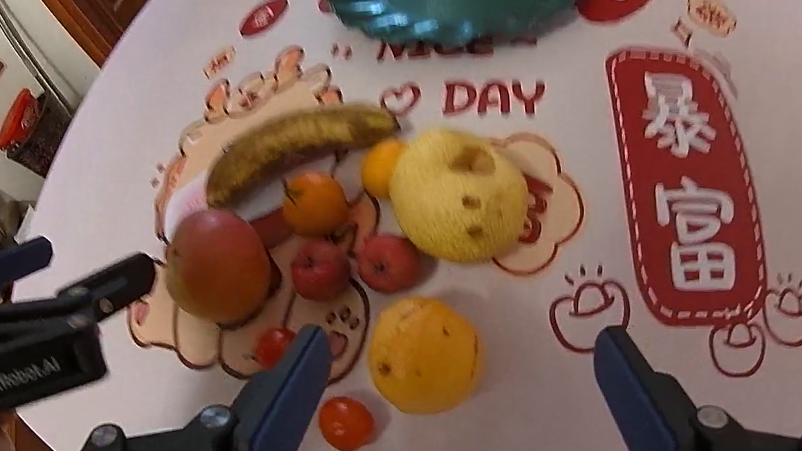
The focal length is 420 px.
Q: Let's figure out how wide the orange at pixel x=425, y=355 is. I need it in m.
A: 0.051
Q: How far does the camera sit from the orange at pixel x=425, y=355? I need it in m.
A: 0.171
